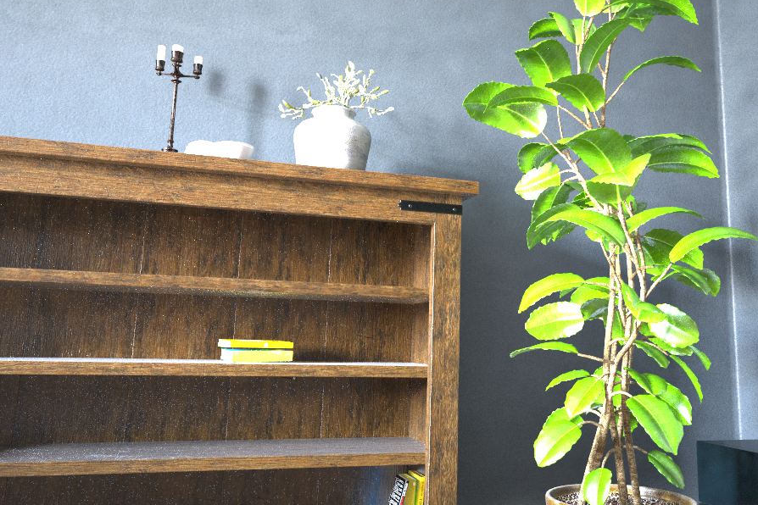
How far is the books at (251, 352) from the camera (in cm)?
224.6
